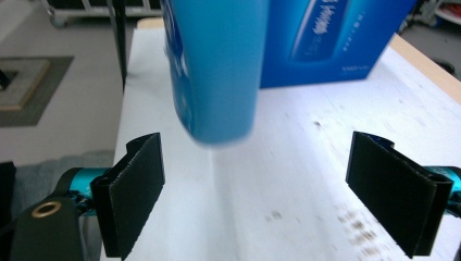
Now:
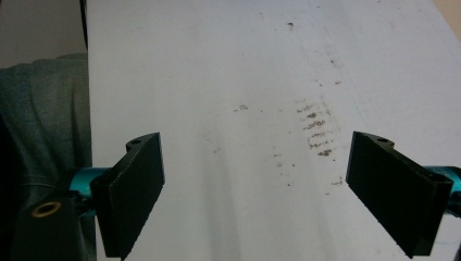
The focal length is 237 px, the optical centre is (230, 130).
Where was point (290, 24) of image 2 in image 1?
[317, 124]
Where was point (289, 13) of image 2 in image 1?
[315, 114]
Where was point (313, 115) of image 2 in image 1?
[361, 224]
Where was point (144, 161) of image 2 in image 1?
on the gripper
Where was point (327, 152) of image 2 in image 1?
out of view
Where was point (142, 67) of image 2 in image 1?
[168, 168]
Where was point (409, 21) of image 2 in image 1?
[437, 119]
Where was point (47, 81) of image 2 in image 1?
hidden
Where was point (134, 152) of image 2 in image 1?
on the gripper
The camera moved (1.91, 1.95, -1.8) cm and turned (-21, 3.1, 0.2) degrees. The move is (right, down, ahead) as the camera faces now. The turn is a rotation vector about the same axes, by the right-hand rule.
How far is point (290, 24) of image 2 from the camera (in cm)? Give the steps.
Same point in image 1: (317, 124)
Lens distortion: small
Corrected for the turn = (317, 124) rotated by (21, -3.1, -0.2) degrees = (309, 33)
Parallax in x = 309 − 290 = 19 px
Pixels from centre = 309 − 230 = 79 px
Depth = (focal length × move right − pixels from centre × move ahead) / parallax = (237 × 1.91 − 79 × (-1.8)) / 19 = (452.67 − (-142.2)) / 19 = 594.87 / 19 = 31.3 cm
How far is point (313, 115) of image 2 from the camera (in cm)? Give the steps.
Same point in image 1: (361, 224)
Lens distortion: small
Corrected for the turn = (361, 224) rotated by (21, -3.1, -0.2) degrees = (337, 131)
Parallax in x = 337 − 313 = 24 px
Pixels from centre = 337 − 230 = 107 px
Depth = (focal length × move right − pixels from centre × move ahead) / parallax = (237 × 1.91 − 107 × (-1.8)) / 24 = (452.67 − (-192.6)) / 24 = 645.27 / 24 = 26.9 cm
